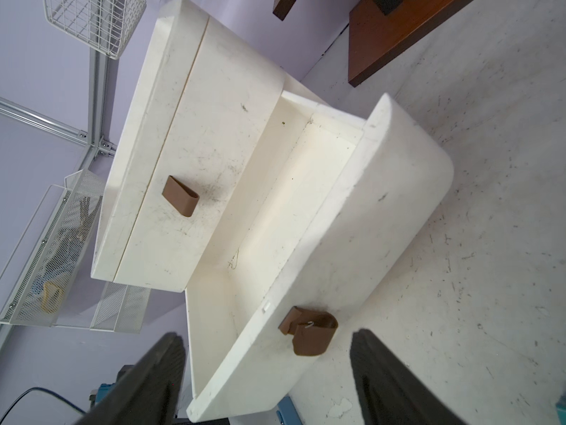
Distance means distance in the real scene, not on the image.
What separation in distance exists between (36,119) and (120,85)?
0.29 meters

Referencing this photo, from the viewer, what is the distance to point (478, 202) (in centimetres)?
21.6

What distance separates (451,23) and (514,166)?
0.19m

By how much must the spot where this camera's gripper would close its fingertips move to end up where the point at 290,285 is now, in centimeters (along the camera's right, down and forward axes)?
(1.1, -0.7, 5.4)

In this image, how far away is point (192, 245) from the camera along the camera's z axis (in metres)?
0.26

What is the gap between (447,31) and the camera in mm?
287

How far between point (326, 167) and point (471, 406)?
0.675 ft

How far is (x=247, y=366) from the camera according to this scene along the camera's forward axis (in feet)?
0.57

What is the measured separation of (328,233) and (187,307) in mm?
208

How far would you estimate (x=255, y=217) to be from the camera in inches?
12.49

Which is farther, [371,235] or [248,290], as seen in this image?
[248,290]

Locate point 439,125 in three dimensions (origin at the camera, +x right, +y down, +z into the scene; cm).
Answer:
(16.3, -8.5, 26.2)

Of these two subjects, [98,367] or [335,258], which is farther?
[98,367]

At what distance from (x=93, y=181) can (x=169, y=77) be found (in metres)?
0.54

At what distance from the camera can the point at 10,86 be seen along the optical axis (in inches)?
20.79

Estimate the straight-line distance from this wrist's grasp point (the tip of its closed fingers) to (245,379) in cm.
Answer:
11.3

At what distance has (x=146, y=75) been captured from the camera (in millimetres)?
315

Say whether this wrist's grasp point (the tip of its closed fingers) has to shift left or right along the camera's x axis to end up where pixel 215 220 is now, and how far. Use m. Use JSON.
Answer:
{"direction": "left", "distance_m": 0.067}

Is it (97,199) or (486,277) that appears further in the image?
(97,199)

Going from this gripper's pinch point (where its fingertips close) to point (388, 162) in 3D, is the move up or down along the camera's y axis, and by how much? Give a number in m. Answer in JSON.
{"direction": "up", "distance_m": 0.075}

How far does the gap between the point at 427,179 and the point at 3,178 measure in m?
0.88

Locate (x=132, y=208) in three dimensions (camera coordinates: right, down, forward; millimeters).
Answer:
(-145, -3, 217)

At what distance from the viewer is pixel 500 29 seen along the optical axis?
243 mm

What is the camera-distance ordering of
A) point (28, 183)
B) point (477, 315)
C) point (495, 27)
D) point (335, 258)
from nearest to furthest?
point (335, 258) < point (477, 315) < point (495, 27) < point (28, 183)

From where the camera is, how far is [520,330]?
0.18 m

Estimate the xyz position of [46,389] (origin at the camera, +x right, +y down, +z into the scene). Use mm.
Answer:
(-527, 367, 491)

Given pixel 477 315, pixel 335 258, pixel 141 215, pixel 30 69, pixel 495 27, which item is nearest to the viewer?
pixel 335 258
